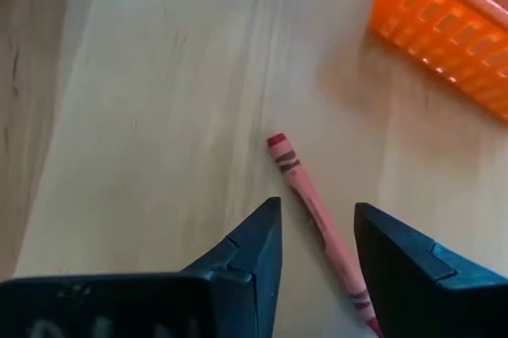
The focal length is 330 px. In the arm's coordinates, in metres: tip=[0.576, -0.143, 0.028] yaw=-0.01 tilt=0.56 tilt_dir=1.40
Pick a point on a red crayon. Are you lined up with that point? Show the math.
Red crayon: at (295, 173)
Going straight down, the gripper lands at: (316, 214)
Error right in the image: about -0.008 m
Error up in the image: about 0.017 m
Image right, in the arm's axes = (cos(yaw), sin(yaw)) = (cos(-0.01), sin(-0.01)) = (1.000, -0.010)
Image up, in the arm's axes = (-sin(yaw), cos(yaw)) = (0.010, 1.000)
Move = error right * image right + error up * image up = -0.008 * (1.000, -0.010) + 0.017 * (0.010, 1.000) = (-0.008, 0.017) m
Goal = tip + move = (0.576, -0.143) + (-0.008, 0.017) = (0.568, -0.126) m
Length of the move = sqrt((-0.008)^2 + 0.017^2) = 0.019 m
Lined up (within 0.02 m)? 0.019 < 0.02, so yes
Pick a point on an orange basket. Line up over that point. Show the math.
Orange basket: at (490, 59)
Going straight down, the gripper lands at: (316, 214)
Error right in the image: about 0.055 m
Error up in the image: about 0.053 m
Image right, in the arm's axes = (cos(yaw), sin(yaw)) = (cos(-0.01), sin(-0.01)) = (1.000, -0.010)
Image up, in the arm's axes = (-sin(yaw), cos(yaw)) = (0.010, 1.000)
Move = error right * image right + error up * image up = 0.055 * (1.000, -0.010) + 0.053 * (0.010, 1.000) = (0.056, 0.052) m
Goal = tip + move = (0.576, -0.143) + (0.056, 0.052) = (0.632, -0.091) m
Length of the move = sqrt(0.056^2 + 0.052^2) = 0.076 m
Lined up to begin with (within 0.02 m)? 0.076 >= 0.02, so no
